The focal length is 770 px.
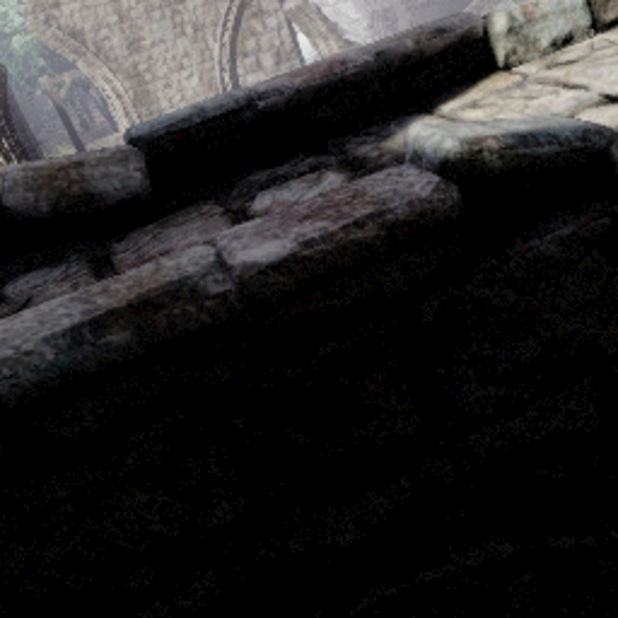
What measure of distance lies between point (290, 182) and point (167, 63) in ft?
67.8

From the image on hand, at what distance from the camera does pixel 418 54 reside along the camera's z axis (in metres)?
3.58

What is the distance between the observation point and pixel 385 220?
72.8 inches

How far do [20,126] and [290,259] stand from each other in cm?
3203

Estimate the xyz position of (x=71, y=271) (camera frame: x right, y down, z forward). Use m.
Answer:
(-0.81, -0.12, 3.03)

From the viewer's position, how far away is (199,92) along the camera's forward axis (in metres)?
23.1

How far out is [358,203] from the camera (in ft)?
6.26

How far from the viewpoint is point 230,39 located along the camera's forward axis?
22666mm

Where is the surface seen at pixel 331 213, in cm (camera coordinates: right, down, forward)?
(7, -22, 190)

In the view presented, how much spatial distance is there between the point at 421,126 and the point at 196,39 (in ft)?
71.1

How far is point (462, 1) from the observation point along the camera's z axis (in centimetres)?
7618

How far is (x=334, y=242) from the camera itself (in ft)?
6.02

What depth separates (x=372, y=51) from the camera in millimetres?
3615

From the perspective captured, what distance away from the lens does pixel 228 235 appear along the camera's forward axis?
1.98m

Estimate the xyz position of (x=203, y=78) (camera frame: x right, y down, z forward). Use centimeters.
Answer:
(-260, -628, 2295)
